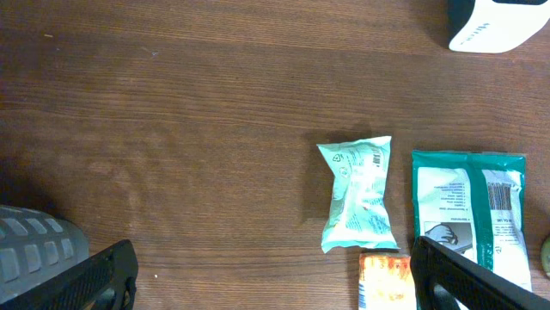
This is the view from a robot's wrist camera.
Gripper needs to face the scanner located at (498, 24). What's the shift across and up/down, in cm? 25.2 right; 6.8 up
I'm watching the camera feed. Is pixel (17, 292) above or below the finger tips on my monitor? Below
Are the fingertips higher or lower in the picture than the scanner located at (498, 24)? Lower
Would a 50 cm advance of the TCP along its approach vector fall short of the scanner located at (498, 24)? Nope
